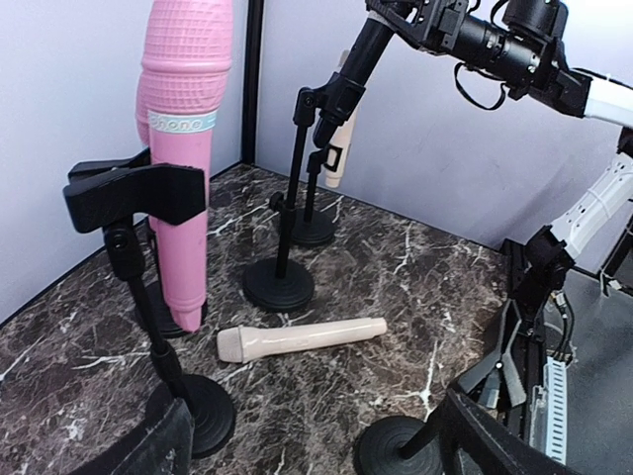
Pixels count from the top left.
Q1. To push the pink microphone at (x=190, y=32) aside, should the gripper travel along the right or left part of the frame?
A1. Left.

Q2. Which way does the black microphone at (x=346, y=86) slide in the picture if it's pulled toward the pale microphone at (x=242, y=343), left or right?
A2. Left.

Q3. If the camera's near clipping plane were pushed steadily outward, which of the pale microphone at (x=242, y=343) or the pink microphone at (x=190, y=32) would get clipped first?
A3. The pink microphone.

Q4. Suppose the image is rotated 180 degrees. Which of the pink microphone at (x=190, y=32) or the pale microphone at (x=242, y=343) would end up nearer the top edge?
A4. The pale microphone.

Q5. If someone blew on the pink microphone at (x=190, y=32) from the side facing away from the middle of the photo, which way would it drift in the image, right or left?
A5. Right.

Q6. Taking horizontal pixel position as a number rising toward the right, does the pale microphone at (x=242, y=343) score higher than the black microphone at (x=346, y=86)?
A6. No.

